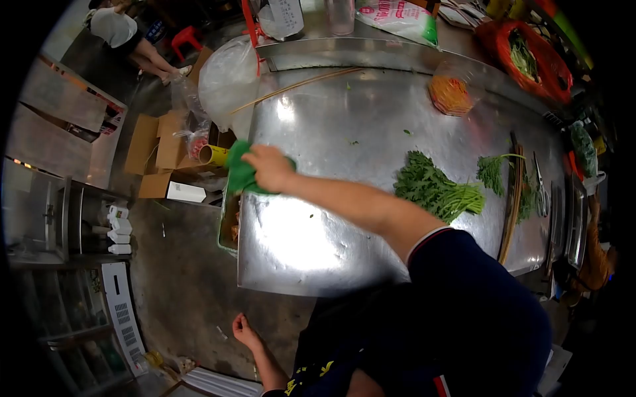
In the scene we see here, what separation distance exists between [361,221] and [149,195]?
1481 mm

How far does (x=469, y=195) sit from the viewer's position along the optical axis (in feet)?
1.186

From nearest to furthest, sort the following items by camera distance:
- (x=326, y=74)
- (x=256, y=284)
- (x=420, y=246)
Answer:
(x=420, y=246)
(x=256, y=284)
(x=326, y=74)

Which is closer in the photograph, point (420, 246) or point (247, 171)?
point (420, 246)

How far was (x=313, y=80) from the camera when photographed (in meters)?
0.489

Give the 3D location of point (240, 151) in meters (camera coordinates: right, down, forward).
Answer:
(-0.174, -0.116, 0.461)

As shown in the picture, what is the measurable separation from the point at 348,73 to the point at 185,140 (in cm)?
106.5

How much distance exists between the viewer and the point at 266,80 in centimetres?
53.2

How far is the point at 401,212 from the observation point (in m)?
0.232

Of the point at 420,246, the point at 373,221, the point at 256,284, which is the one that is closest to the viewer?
the point at 420,246

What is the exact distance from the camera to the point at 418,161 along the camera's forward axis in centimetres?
39.3

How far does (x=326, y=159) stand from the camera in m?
0.451

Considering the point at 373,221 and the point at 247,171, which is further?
the point at 247,171

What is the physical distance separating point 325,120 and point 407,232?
1.113 feet

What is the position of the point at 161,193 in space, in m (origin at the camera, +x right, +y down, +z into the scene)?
(-1.000, -0.038, 1.076)

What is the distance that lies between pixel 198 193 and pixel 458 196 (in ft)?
3.516

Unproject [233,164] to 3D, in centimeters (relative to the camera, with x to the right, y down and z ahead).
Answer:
(-19.1, -8.5, 46.1)

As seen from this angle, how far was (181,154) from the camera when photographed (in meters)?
1.064

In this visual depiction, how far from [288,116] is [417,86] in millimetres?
374

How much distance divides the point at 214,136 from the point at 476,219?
1083 millimetres

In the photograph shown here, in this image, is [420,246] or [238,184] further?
[238,184]

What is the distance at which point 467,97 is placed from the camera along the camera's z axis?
1.261 ft

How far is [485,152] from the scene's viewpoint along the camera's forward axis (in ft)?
1.335
